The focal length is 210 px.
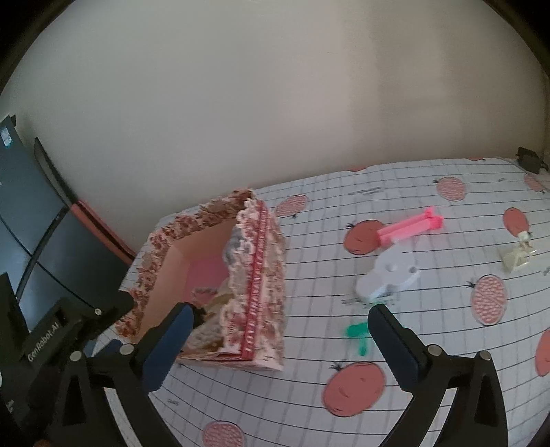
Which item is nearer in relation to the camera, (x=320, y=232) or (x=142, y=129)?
(x=320, y=232)

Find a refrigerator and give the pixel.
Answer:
(31,220)

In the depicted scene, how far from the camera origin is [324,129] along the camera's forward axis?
39.4 cm

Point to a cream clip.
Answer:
(517, 256)

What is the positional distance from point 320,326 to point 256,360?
91mm

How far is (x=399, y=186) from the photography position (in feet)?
1.025

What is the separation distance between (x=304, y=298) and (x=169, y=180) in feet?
1.943

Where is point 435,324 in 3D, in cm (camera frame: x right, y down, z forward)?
(16.9, 8.9, 16.7)

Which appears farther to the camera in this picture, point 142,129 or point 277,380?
point 142,129

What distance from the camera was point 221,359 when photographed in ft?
0.562

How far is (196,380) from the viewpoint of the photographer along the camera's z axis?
23.8 cm

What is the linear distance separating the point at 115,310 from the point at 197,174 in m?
0.544

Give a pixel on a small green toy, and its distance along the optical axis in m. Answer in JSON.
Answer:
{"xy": [357, 335], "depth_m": 0.203}

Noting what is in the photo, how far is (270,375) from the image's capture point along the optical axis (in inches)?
8.35

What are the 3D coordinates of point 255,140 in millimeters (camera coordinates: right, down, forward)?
(-52, -235, 454)

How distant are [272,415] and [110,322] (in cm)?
19.1

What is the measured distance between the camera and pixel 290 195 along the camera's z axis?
16.55 inches

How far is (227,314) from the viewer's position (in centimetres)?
15.9

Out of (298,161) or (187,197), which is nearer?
(298,161)

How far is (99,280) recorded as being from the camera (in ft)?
3.095
